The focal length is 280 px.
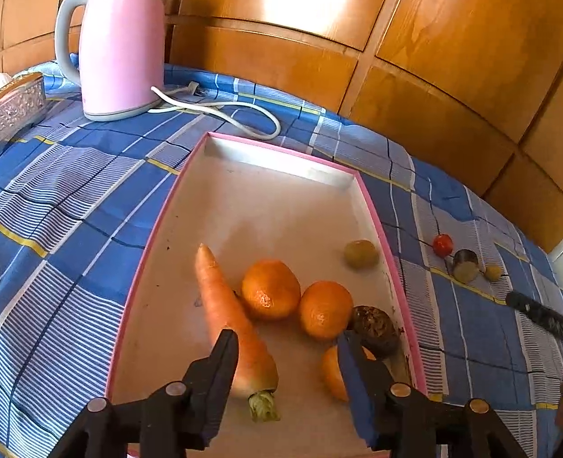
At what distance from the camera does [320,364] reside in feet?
0.54

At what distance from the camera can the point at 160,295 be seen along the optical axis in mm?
169

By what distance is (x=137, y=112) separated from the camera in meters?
0.35

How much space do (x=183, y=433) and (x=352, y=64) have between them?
543mm

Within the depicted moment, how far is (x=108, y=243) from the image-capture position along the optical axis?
192mm

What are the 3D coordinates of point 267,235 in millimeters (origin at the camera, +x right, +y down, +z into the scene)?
(-12, 6, 239)

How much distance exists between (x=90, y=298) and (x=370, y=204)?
0.887ft

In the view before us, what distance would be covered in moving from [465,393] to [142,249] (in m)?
0.30

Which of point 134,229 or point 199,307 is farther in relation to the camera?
point 134,229

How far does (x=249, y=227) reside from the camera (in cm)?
24.0

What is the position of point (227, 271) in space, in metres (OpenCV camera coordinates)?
(-0.040, 0.031, 0.200)

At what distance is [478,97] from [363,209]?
400mm

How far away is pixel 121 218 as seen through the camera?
214 millimetres

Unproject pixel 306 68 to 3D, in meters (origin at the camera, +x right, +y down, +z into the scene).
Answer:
(0.045, -0.302, 0.450)

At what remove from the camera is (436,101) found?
1.407ft

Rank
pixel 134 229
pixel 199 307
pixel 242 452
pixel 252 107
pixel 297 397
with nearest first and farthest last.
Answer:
pixel 242 452 < pixel 297 397 < pixel 199 307 < pixel 134 229 < pixel 252 107

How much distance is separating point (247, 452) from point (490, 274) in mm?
380

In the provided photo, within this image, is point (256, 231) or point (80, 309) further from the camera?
point (256, 231)

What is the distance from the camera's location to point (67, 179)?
229mm

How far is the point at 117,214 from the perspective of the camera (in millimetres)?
216

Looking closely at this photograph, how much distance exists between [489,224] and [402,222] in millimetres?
265

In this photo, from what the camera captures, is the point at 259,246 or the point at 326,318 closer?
the point at 326,318

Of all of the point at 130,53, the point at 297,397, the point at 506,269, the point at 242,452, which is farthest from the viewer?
the point at 506,269
